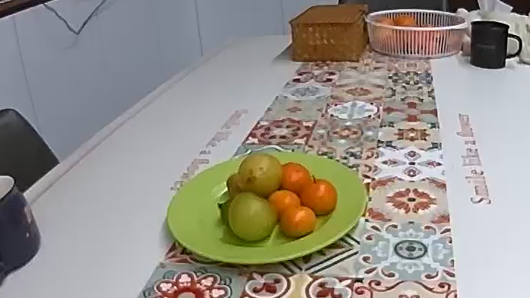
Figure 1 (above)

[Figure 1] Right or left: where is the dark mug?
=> Left.
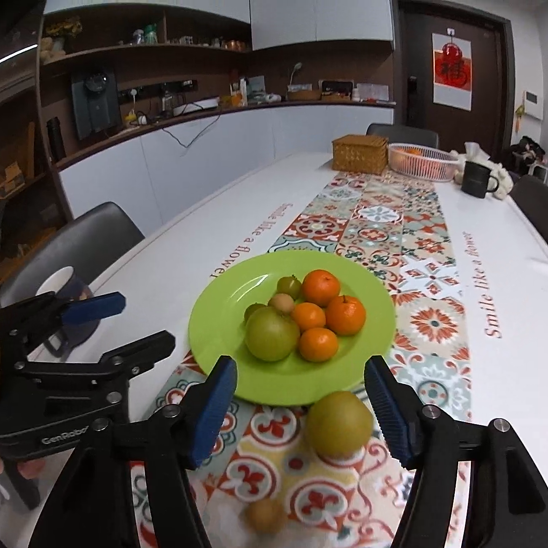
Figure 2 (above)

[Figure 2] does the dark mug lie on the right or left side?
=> Right.
